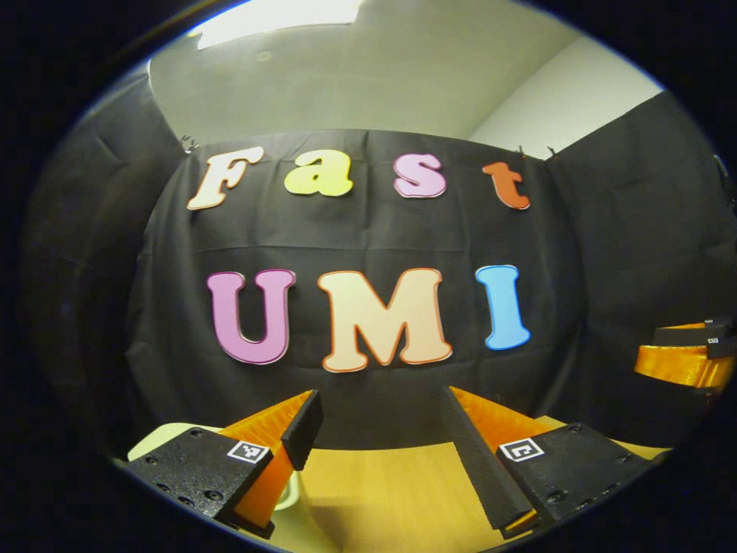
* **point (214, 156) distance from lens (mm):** 736
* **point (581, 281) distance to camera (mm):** 635
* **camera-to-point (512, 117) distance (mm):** 1233
